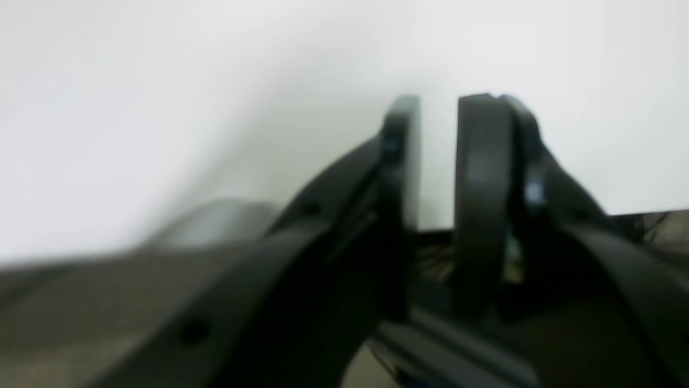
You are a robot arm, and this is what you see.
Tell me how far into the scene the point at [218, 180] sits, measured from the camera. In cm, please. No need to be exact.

It's 19 cm away.

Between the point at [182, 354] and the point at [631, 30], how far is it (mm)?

Somewhere around 252 mm.

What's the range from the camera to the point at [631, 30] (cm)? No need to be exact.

Somewhere near 23 cm.

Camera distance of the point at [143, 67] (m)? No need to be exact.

0.18 m.

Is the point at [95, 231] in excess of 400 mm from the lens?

No.

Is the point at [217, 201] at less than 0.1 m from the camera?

No.

